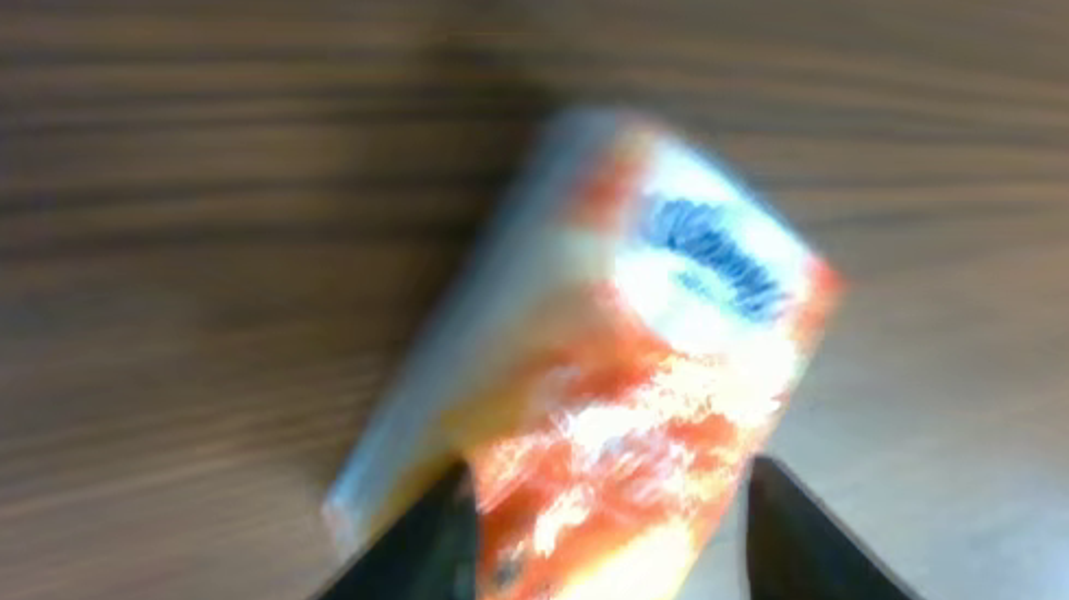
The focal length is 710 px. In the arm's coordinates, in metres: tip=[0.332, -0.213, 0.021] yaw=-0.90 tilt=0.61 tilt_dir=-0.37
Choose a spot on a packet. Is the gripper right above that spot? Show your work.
Packet: pixel (603, 367)
Where the gripper would land: (584, 473)
Error right in the image ~ 0.003 m
Error up in the image ~ 0.015 m
Image right, in the arm's axes = (cos(yaw), sin(yaw)) = (cos(-0.90), sin(-0.90)) = (0.622, -0.783)
Image up, in the arm's axes = (-sin(yaw), cos(yaw)) = (0.783, 0.622)
Move = error right * image right + error up * image up = 0.003 * (0.622, -0.783) + 0.015 * (0.783, 0.622) = (0.014, 0.007) m
Target = tip + move = (0.332, -0.213) + (0.014, 0.007) = (0.346, -0.206) m
Length of the move = sqrt(0.014**2 + 0.007**2) = 0.016 m
Lined up (within 0.02 m)? 0.016 < 0.02, so yes
